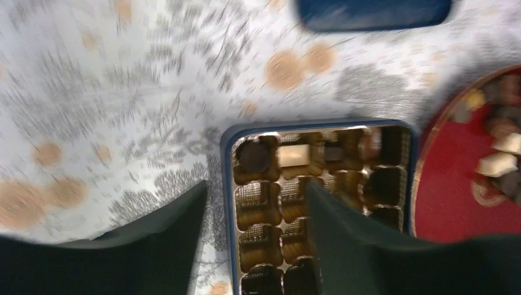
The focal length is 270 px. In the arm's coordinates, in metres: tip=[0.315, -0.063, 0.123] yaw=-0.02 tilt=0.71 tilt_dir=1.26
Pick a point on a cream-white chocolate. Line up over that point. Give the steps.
Cream-white chocolate: pixel (498, 164)
Spot straight below the gripper: (237, 156)
Offset right in the picture ≈ 0.338 m
Offset up in the picture ≈ -0.033 m
Picture right, in the arm's axes = (cos(yaw), sin(yaw)) = (cos(-0.02), sin(-0.02)) = (1.000, -0.020)
Picture up, in the arm's axes = (-sin(yaw), cos(yaw)) = (0.020, 1.000)
Move = offset right × picture right + offset up × picture up = 0.338 × (1.000, -0.020) + (-0.033) × (0.020, 1.000) = (0.337, -0.040) m
Target = tip + move = (0.315, -0.063) + (0.337, -0.040) = (0.652, -0.103) m
Distance to move = √(0.337² + (-0.040)²) = 0.339 m
Lined up already (within 0.02 m)? 0.339 ≥ 0.02, so no
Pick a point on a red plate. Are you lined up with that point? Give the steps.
Red plate: pixel (462, 210)
Spot straight below the gripper: (237, 156)
Offset right in the picture ≈ 0.311 m
Offset up in the picture ≈ -0.101 m
Picture right, in the arm's axes = (cos(yaw), sin(yaw)) = (cos(-0.02), sin(-0.02)) = (1.000, -0.020)
Picture up, in the arm's axes = (-sin(yaw), cos(yaw)) = (0.020, 1.000)
Move = offset right × picture right + offset up × picture up = 0.311 × (1.000, -0.020) + (-0.101) × (0.020, 1.000) = (0.309, -0.107) m
Target = tip + move = (0.315, -0.063) + (0.309, -0.107) = (0.624, -0.170) m
Distance to move = √(0.309² + (-0.107)²) = 0.327 m
Lined up (within 0.02 m)? 0.327 ≥ 0.02, so no
